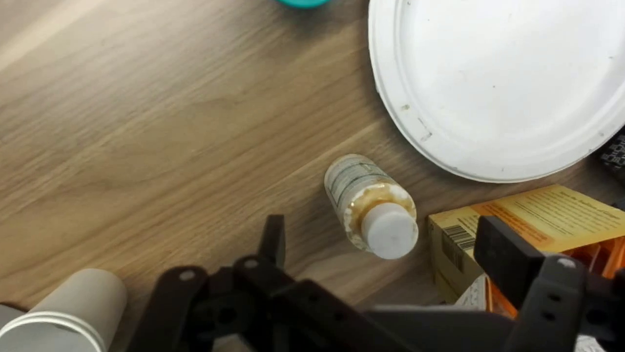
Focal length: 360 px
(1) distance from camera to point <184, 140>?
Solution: About 24.3 centimeters.
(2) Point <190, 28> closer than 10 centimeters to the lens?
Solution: no
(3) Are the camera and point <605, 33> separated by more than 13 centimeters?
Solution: yes
